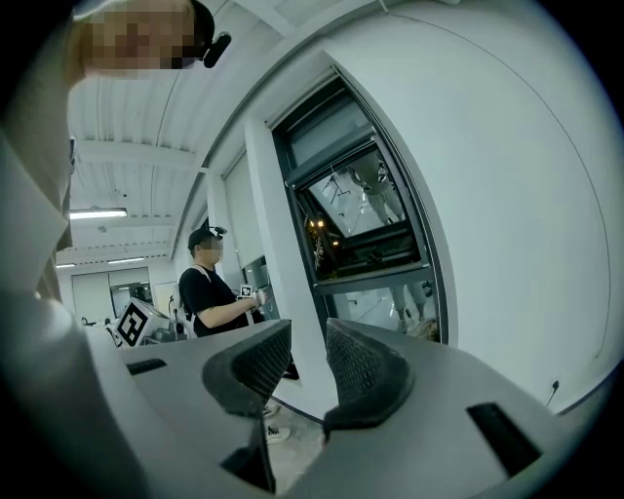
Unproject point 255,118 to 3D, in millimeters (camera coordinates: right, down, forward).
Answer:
(-481, -1170, 1027)

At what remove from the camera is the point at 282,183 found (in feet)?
3.525

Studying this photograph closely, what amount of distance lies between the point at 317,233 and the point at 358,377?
45.95 inches

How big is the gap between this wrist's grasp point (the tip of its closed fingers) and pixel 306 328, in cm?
88.5

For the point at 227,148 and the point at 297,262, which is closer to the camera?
the point at 297,262

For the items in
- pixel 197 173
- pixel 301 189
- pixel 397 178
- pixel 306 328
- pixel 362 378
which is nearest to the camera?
pixel 362 378

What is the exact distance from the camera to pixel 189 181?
66.05 inches

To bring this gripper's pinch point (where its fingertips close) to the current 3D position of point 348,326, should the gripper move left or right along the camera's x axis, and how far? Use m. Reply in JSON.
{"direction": "right", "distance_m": 0.031}

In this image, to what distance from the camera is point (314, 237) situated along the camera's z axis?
119.8 cm

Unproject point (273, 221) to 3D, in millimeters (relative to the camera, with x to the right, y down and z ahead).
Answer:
(-225, -166, 898)

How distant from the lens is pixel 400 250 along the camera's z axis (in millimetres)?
1036

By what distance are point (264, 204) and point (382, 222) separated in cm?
95.4

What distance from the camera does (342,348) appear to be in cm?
7.9

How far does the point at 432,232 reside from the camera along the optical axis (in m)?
0.559

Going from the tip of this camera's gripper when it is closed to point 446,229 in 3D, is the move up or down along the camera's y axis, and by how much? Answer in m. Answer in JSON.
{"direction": "up", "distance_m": 0.113}

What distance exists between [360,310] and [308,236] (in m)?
0.737

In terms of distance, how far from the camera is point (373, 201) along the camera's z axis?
1158mm

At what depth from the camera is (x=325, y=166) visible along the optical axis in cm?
91.1

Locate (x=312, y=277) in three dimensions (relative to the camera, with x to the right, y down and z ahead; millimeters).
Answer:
(21, 204, 1022)

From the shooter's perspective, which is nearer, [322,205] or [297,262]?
[297,262]

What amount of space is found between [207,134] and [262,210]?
1319mm

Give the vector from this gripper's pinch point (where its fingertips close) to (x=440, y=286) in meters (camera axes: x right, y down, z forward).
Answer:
(0.632, 0.128, 0.451)

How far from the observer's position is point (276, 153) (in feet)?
3.690

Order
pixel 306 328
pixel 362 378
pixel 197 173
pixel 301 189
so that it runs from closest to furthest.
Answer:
pixel 362 378
pixel 306 328
pixel 301 189
pixel 197 173

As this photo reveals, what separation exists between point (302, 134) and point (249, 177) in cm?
70.5

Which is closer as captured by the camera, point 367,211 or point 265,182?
point 265,182

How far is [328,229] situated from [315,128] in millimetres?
1016
